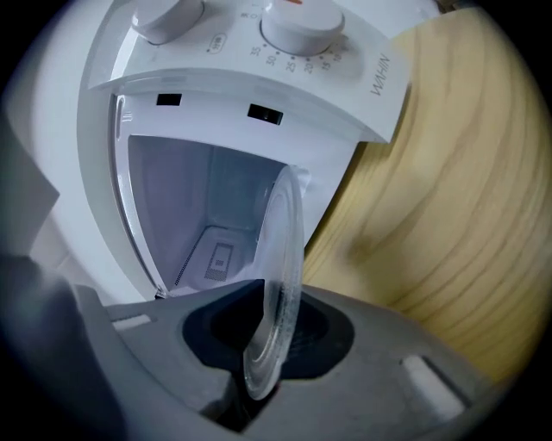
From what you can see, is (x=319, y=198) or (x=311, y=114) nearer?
(x=311, y=114)

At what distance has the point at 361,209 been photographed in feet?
0.356

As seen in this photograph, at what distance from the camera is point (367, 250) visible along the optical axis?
95mm

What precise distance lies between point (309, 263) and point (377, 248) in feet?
0.320

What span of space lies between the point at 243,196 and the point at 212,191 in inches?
3.88

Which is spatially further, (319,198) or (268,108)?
(319,198)

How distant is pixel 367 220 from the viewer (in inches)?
3.95

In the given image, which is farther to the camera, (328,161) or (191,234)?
(191,234)

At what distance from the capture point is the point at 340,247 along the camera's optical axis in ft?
0.414

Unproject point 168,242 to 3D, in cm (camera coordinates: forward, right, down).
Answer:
(20.0, -19.5, 4.2)

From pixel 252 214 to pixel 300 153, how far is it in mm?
350

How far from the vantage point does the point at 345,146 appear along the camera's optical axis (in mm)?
99

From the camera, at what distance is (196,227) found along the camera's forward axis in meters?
0.345

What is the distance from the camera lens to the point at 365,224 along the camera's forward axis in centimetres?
10.3

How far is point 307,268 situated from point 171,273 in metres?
0.266

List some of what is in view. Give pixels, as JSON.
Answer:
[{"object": "clear glass turntable plate", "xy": [284, 251]}]

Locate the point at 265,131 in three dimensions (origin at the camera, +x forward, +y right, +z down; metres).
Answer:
(0.090, -0.007, -0.068)

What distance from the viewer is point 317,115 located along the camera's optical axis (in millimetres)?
80
